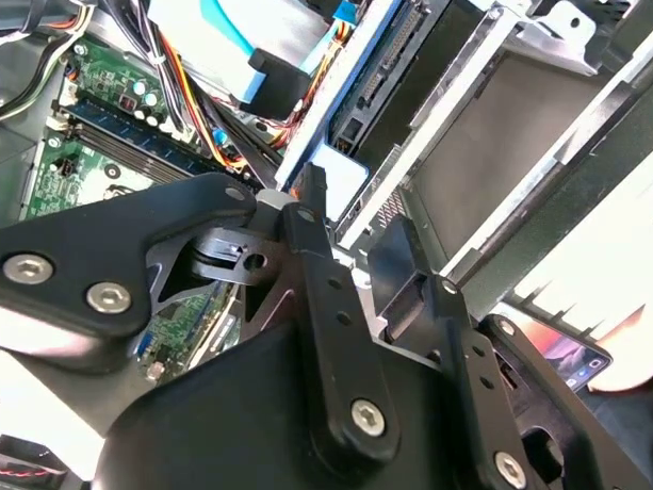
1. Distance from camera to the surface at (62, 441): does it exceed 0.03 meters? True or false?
True
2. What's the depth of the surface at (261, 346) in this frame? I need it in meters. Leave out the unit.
0.074
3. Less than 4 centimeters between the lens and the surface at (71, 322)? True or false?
False
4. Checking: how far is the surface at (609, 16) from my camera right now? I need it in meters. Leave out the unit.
0.132
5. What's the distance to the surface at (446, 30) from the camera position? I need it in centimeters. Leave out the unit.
14.4
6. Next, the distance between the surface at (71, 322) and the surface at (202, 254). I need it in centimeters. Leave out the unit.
4.3
